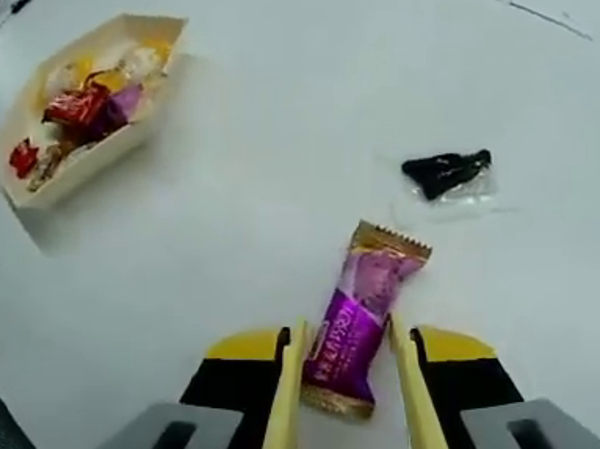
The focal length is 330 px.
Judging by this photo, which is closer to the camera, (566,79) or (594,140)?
(594,140)

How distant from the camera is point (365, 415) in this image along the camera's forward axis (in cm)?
12.4

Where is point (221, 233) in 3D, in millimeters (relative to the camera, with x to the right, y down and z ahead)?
(-43, 6, 178)

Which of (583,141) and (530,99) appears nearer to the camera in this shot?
(583,141)

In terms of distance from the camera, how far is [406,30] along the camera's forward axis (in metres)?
0.242

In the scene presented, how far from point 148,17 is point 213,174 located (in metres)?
0.192

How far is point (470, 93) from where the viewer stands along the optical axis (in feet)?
0.662

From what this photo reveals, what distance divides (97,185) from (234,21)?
0.654ft

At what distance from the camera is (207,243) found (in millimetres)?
176

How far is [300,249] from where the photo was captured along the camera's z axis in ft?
0.552

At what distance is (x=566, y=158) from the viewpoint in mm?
168

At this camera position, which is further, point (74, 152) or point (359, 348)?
point (74, 152)

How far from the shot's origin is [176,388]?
14.4 centimetres

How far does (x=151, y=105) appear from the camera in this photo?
0.181 meters

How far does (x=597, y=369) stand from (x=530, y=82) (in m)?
0.223

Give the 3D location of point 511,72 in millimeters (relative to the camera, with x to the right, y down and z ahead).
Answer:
(171, -122, 209)

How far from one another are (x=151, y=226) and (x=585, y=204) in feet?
0.889

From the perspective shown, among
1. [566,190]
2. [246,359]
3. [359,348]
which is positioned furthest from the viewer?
[566,190]

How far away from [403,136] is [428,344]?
14.0cm

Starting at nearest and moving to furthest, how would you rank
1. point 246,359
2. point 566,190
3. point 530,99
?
point 246,359 < point 566,190 < point 530,99

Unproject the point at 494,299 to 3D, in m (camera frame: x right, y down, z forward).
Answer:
(0.094, 0.040, 0.142)

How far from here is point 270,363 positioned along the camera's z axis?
0.085 m

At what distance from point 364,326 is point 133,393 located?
0.127 m
